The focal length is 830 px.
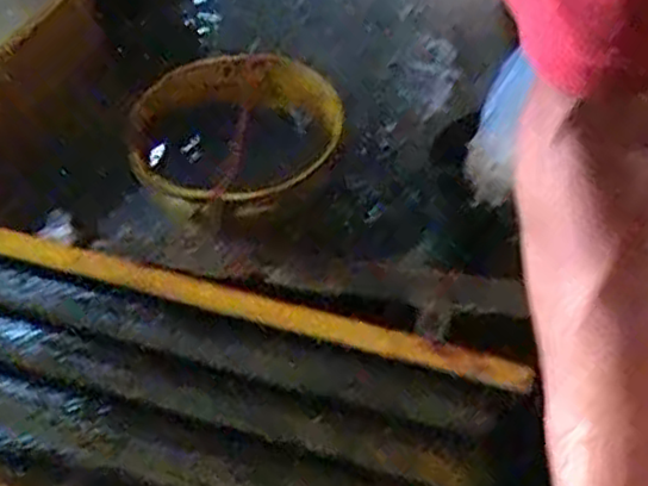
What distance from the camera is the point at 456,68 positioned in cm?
145.7

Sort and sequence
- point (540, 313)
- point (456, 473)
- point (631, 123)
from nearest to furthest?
point (631, 123), point (540, 313), point (456, 473)

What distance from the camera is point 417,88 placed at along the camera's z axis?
1.42m

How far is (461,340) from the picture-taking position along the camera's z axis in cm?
65.2

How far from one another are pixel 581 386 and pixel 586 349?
1.7cm

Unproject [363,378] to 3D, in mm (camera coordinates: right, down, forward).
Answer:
(31, 105, 644)

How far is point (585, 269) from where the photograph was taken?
1.213ft

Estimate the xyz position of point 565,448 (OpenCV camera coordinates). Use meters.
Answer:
(0.109, 0.093, 0.380)

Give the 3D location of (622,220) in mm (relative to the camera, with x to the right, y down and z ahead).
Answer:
(128, -9, 363)

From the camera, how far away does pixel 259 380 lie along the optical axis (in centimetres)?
63.7

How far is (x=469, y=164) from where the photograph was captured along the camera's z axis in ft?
2.98

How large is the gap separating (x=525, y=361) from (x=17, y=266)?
0.41 metres

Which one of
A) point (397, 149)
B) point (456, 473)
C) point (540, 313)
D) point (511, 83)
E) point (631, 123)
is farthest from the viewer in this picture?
point (397, 149)

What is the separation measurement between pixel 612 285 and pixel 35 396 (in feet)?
1.47

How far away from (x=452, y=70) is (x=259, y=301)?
35.23 inches

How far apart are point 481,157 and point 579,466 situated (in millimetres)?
542

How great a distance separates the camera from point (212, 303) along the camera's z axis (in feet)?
2.20

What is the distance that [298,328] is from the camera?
2.163ft

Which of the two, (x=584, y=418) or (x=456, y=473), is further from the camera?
(x=456, y=473)

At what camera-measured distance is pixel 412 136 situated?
1.38 m

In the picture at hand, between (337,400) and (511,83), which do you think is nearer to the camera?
(337,400)

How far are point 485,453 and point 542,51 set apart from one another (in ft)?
1.14
